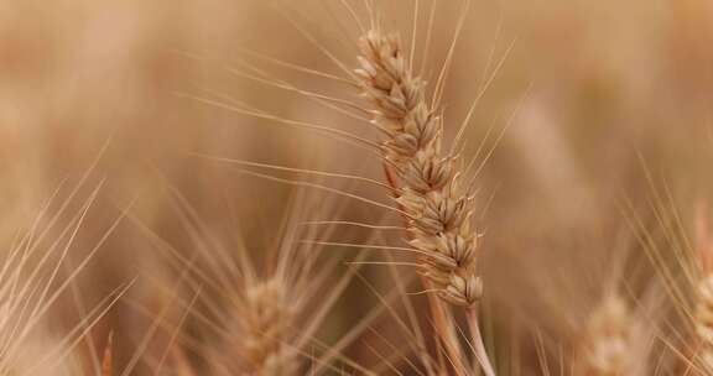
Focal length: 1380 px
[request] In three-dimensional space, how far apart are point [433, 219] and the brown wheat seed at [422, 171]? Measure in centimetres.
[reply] About 1.5 cm, straight-line.
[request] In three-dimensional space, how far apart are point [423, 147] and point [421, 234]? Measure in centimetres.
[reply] About 2.7 cm, straight-line.
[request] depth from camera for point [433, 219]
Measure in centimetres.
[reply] I'd estimate 40.5 cm.
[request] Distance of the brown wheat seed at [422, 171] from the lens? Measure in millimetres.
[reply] 400 mm, roughly.
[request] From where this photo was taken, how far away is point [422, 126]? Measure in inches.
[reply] Point [422, 126] sits about 15.8 in away.
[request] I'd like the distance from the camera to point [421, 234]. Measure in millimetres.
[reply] Approximately 410 mm.
